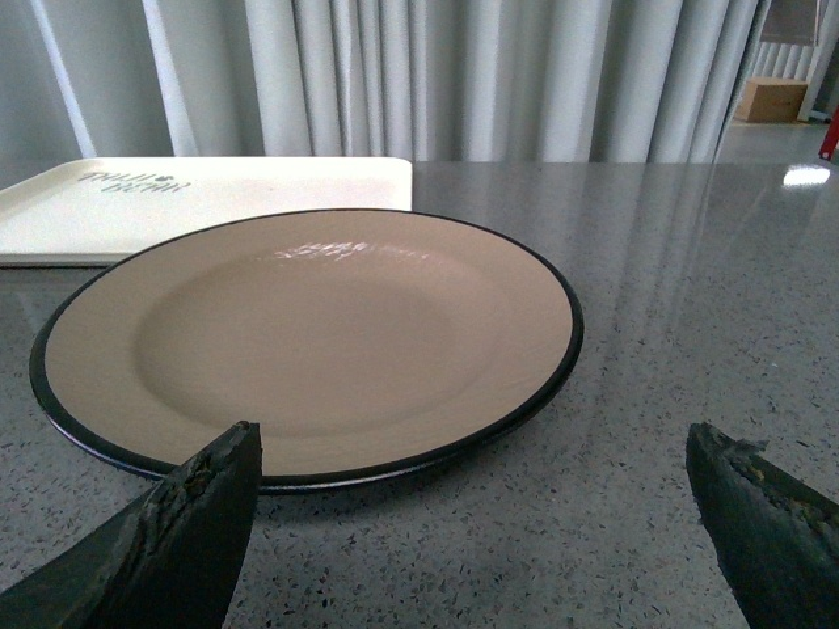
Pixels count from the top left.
distance from fingertips to the plate seen at 386,341? -> 16.8 centimetres
